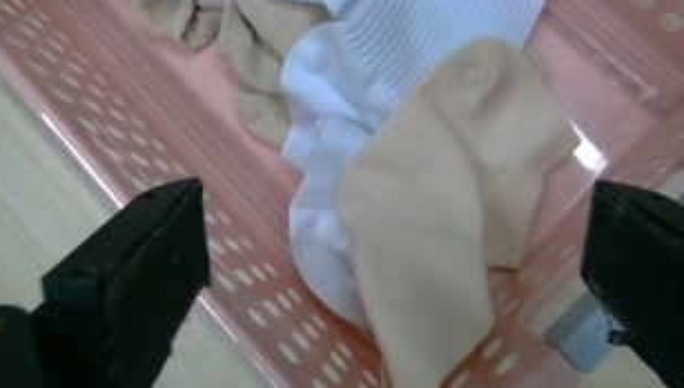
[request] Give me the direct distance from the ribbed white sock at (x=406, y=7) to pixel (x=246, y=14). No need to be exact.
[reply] They're about 7 cm apart.
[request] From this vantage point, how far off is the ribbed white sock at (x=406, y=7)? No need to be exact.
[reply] About 20 cm from the camera.
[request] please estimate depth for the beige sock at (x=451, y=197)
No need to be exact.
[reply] Close to 18 cm.
